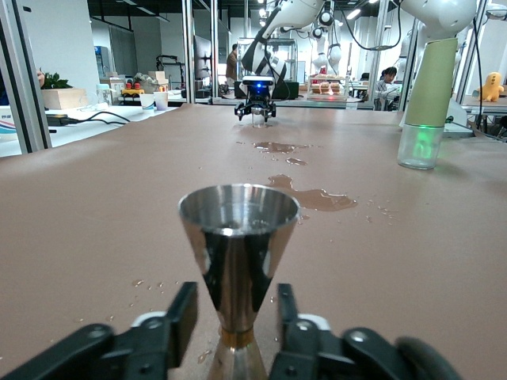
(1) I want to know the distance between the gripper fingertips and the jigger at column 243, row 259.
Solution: 2.7 in.
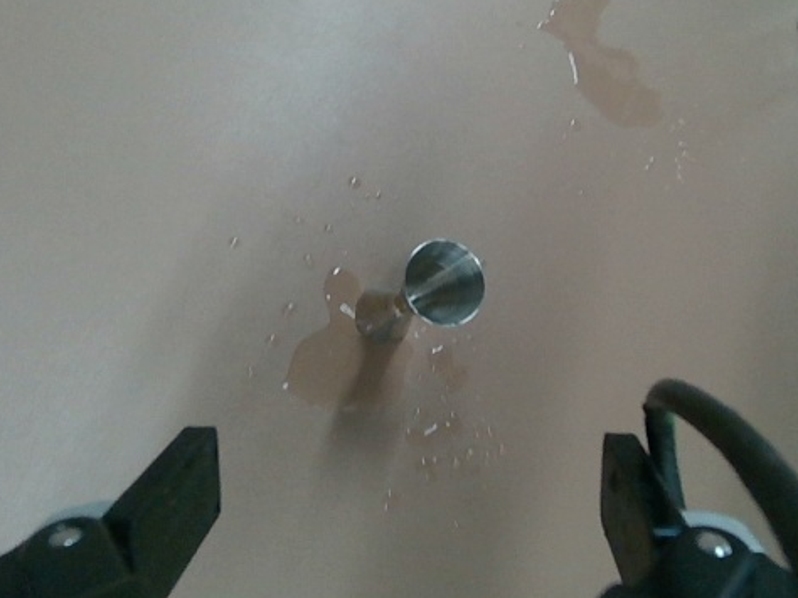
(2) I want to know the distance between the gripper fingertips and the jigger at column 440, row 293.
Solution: 8.4 in.
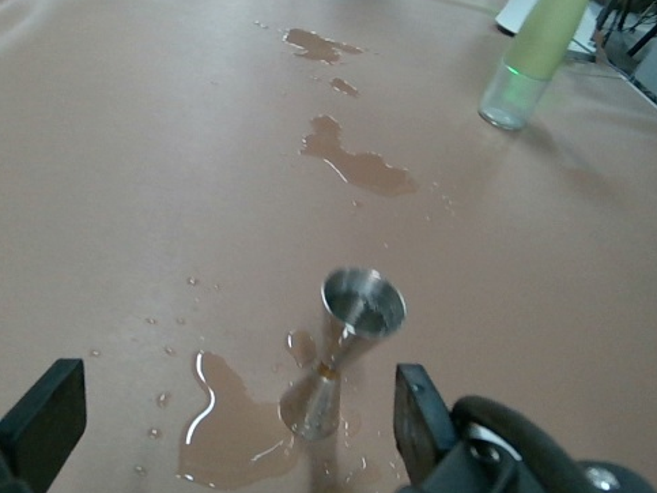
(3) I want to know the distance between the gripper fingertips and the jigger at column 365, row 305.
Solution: 5.9 in.
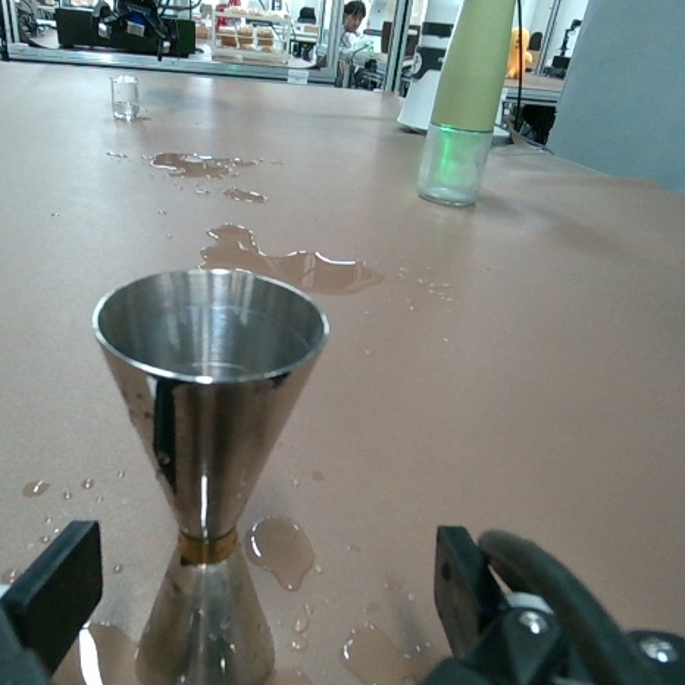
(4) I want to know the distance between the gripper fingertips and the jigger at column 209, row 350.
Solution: 2.5 in.
